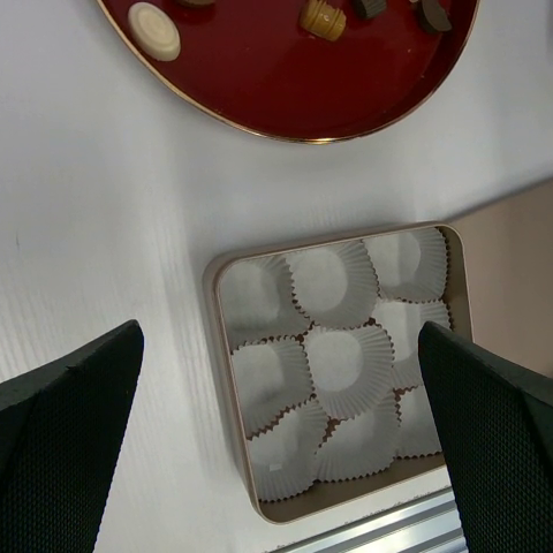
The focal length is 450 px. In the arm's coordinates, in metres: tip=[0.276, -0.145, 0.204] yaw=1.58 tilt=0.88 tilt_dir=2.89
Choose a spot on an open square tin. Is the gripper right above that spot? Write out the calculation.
Open square tin: pixel (230, 403)
Spot straight below the gripper: (217, 301)
Offset right in the picture ≈ 0.011 m
Offset up in the picture ≈ -0.069 m
Picture right, in the arm's axes = (cos(yaw), sin(yaw)) = (cos(1.58), sin(1.58)) = (-0.009, 1.000)
Picture up, in the arm's axes = (-sin(yaw), cos(yaw)) = (-1.000, -0.009)
Move = offset right * picture right + offset up * picture up = 0.011 * (-0.009, 1.000) + (-0.069) * (-1.000, -0.009) = (0.069, 0.012) m
New position = tip + move = (0.276, -0.145) + (0.069, 0.012) = (0.345, -0.133) m
Distance to move = sqrt(0.069^2 + 0.012^2) = 0.070 m
Lined up (within 0.02 m)? 0.070 >= 0.02, so no
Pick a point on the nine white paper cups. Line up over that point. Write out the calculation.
Nine white paper cups: pixel (334, 345)
Spot straight below the gripper: (217, 301)
Offset right in the picture ≈ 0.100 m
Offset up in the picture ≈ -0.041 m
Picture right, in the arm's axes = (cos(yaw), sin(yaw)) = (cos(1.58), sin(1.58)) = (-0.009, 1.000)
Picture up, in the arm's axes = (-sin(yaw), cos(yaw)) = (-1.000, -0.009)
Move = offset right * picture right + offset up * picture up = 0.100 * (-0.009, 1.000) + (-0.041) * (-1.000, -0.009) = (0.040, 0.100) m
New position = tip + move = (0.276, -0.145) + (0.040, 0.100) = (0.316, -0.045) m
Distance to move = sqrt(0.040^2 + 0.100^2) = 0.108 m
Lined up before the move (within 0.02 m)? 0.108 >= 0.02, so no
